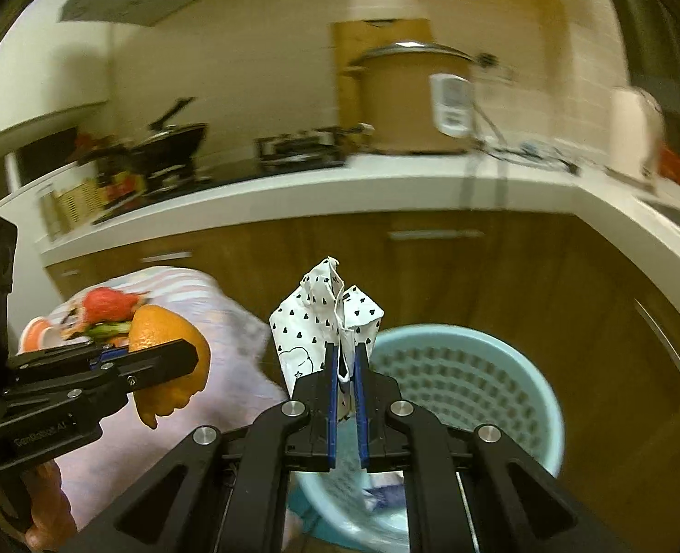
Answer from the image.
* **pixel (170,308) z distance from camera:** 35 centimetres.
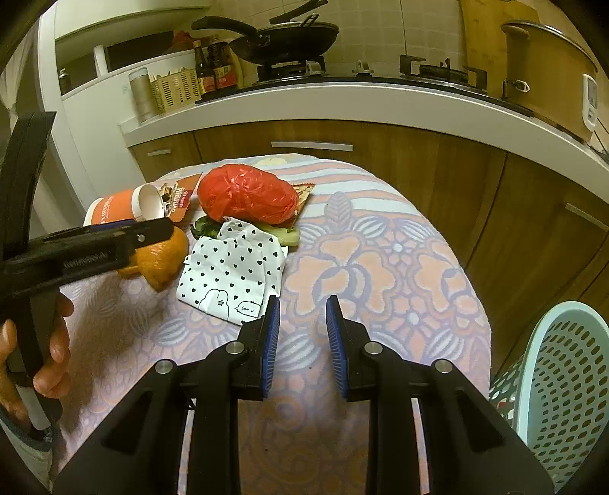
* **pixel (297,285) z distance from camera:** 18 centimetres.
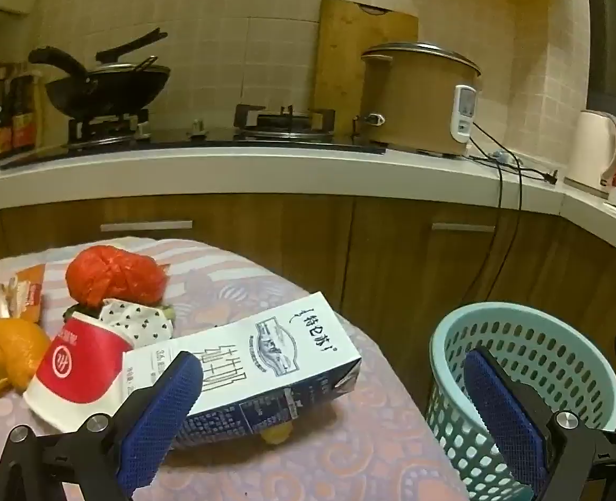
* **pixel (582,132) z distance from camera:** 62 centimetres.
